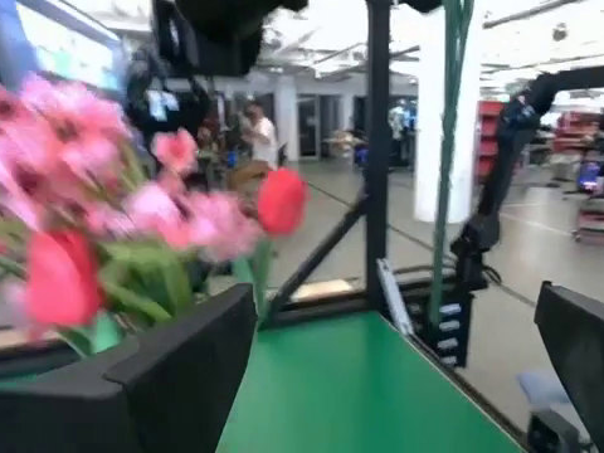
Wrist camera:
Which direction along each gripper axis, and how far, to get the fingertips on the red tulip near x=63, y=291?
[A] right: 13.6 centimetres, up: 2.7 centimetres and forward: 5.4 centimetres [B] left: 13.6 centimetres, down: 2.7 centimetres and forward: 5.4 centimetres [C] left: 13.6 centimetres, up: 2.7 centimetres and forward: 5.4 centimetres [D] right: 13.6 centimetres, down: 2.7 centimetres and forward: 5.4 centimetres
B
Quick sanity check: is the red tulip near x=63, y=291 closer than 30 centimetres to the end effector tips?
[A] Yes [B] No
A
